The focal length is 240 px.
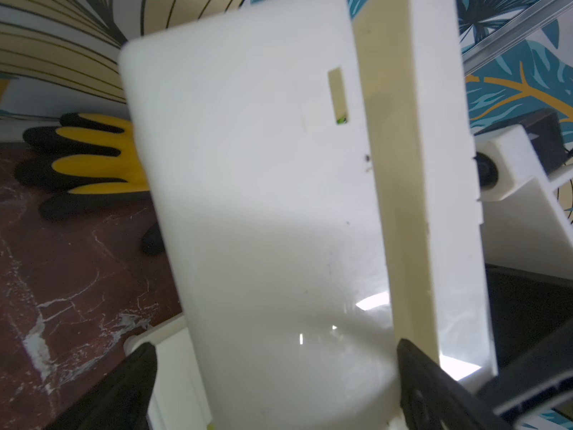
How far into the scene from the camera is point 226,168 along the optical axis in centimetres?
6.6

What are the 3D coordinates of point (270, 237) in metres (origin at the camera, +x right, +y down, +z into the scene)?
(-0.005, 0.006, 0.069)

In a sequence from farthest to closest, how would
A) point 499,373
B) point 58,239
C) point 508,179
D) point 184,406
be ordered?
point 58,239 > point 184,406 > point 508,179 > point 499,373

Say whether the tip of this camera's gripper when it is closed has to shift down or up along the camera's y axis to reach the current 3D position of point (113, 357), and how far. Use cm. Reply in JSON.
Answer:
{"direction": "down", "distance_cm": 6.7}

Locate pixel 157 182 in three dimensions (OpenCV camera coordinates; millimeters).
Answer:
(-36, -8, 64)

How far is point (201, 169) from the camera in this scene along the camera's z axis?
65mm

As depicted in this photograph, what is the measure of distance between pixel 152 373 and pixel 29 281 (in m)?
0.180

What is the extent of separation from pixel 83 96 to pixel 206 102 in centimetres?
25.4

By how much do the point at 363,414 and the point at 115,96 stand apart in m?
0.318

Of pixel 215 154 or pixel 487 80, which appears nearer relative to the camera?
pixel 215 154

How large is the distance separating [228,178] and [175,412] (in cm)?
16.0

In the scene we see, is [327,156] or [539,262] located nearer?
[327,156]

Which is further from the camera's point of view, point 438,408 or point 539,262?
point 539,262

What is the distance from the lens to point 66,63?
19.3cm

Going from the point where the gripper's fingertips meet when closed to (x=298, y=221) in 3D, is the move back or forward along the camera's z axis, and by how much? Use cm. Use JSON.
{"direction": "back", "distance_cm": 2.5}

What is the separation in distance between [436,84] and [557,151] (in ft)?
0.341

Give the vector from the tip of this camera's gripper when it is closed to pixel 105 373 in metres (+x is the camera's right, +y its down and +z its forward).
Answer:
(-0.149, 0.076, 0.101)

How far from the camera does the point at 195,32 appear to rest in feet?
0.213

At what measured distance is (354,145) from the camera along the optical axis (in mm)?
72

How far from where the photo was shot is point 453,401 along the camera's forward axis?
6.7 cm

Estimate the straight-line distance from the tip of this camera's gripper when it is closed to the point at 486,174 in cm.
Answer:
13.7

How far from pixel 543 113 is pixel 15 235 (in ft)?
1.175

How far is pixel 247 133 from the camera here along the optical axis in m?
0.067

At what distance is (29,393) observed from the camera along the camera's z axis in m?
0.166

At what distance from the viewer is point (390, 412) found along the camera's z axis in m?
0.080

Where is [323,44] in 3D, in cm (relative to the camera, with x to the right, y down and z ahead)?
(1.1, -4.6, 7.0)

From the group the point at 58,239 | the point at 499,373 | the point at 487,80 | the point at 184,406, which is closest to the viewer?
the point at 499,373
